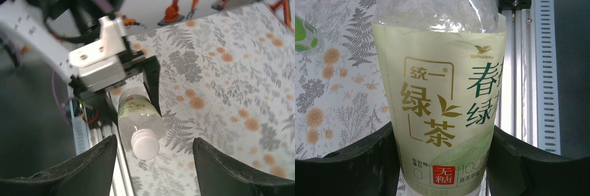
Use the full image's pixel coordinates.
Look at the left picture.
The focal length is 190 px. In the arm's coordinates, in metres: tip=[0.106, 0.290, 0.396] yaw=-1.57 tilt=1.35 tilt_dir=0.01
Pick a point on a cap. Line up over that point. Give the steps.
Cap: at (145, 146)
Where the gripper would land: (165, 192)
Error right in the picture ≈ -0.014 m
Error up in the picture ≈ 0.014 m
Picture right, in the arm's axes = (cos(yaw), sin(yaw)) = (cos(-1.57), sin(-1.57)) = (0.001, -1.000)
Picture up, in the arm's axes = (-sin(yaw), cos(yaw)) = (1.000, 0.001)
Move = error right * picture right + error up * picture up = -0.014 * (0.001, -1.000) + 0.014 * (1.000, 0.001) = (0.014, 0.014) m
Goal = tip + move = (0.106, 0.290) + (0.014, 0.014) = (0.120, 0.304) m
Distance to move = sqrt(0.014^2 + 0.014^2) = 0.01980 m
Lined up already (within 0.02 m)? 0.01980 < 0.02, so yes
